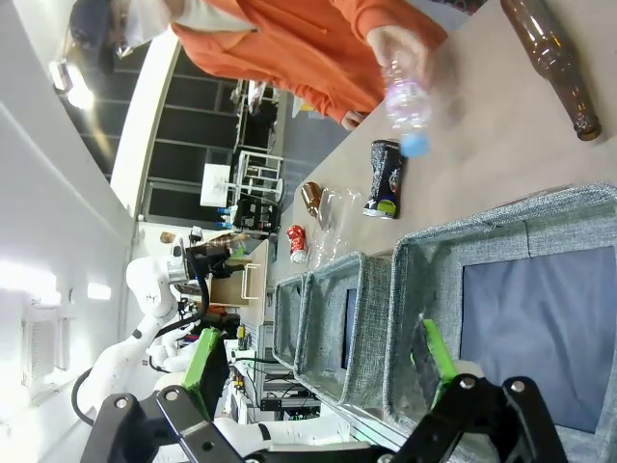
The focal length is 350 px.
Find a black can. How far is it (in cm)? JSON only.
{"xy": [387, 159], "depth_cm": 54.5}
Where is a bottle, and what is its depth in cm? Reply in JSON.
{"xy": [547, 43], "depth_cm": 23.4}
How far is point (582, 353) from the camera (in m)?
0.221
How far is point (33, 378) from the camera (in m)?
1.935
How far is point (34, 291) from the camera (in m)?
2.162
